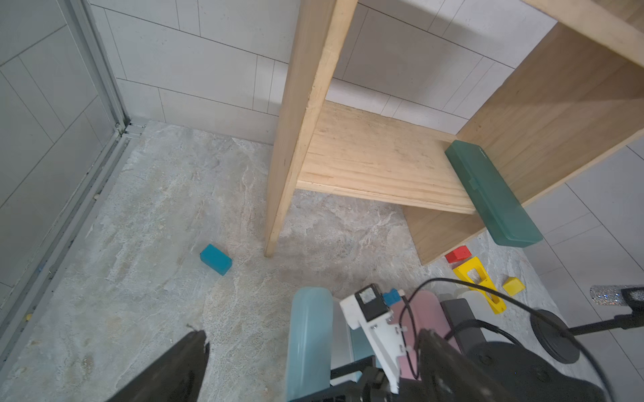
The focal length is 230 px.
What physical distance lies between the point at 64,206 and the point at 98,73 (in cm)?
25.2

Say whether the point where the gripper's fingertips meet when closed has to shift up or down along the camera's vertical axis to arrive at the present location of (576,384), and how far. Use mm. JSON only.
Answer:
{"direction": "down", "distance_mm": 42}

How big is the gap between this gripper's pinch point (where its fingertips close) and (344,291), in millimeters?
371

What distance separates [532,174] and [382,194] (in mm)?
247

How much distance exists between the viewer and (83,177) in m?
0.435

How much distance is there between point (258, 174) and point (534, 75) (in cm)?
52.8

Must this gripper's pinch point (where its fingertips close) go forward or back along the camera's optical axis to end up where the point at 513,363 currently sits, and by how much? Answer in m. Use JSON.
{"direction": "forward", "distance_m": 0.049}

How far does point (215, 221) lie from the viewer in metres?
0.444

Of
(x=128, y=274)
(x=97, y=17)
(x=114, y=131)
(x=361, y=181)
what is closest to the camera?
(x=361, y=181)

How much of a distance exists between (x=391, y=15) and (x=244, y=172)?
0.423 m

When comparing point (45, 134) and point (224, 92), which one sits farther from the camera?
point (224, 92)

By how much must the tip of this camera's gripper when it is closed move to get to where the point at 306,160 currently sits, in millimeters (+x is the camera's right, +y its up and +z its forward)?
(-9, 113, 207)

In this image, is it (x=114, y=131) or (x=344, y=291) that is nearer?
(x=344, y=291)

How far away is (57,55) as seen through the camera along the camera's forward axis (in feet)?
1.202

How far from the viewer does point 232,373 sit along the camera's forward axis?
12.99 inches

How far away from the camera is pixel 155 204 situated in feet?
1.401

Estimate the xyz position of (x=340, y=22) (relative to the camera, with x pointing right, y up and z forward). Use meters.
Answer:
(0.019, 0.124, 0.158)

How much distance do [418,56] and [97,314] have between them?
2.373 feet

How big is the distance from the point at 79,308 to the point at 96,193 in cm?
19.8

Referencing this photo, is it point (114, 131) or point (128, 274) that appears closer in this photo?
point (128, 274)

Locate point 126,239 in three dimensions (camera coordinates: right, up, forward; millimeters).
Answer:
(-316, -44, 383)

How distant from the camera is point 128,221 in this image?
398 millimetres

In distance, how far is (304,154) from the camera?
0.249 metres

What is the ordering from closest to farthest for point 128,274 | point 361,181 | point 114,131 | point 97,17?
point 361,181
point 128,274
point 97,17
point 114,131

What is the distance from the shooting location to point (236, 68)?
484 millimetres

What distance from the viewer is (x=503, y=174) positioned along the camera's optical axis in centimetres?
38.5

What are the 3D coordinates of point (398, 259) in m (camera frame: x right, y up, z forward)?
(0.202, -0.106, 0.530)
